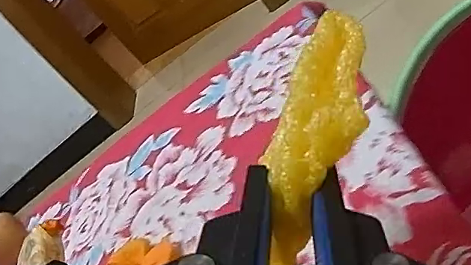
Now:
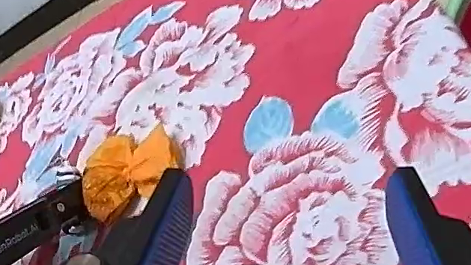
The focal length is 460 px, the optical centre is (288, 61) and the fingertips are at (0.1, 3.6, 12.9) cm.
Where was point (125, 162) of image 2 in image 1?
[138, 262]
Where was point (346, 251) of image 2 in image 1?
out of view
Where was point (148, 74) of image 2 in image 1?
[154, 192]
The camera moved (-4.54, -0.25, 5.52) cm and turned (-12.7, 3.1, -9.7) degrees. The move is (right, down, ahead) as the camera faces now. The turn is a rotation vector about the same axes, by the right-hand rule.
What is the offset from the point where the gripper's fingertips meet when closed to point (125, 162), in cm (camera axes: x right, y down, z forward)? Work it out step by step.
In image 1: (138, 262)
Lens distortion: too large to triangulate
Depth ≈ 26.5 cm
Right of the camera ≈ -10.0 cm
Down from the camera ≈ 6.2 cm
Offset = (right, down, depth) − fingertips = (-10.0, 6.2, 26.5) − (0.1, 3.6, 12.9) = (-10.1, 2.6, 13.6) cm
Between the fingers? no
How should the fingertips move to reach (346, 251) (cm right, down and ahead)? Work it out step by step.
In image 1: out of view, so can't triangulate
Depth ≈ 19.1 cm
Right of the camera ≈ 2.6 cm
Down from the camera ≈ 8.4 cm
Offset = (right, down, depth) − fingertips = (2.6, 8.4, 19.1) − (0.1, 3.6, 12.9) = (2.5, 4.8, 6.2) cm
Between the fingers? no
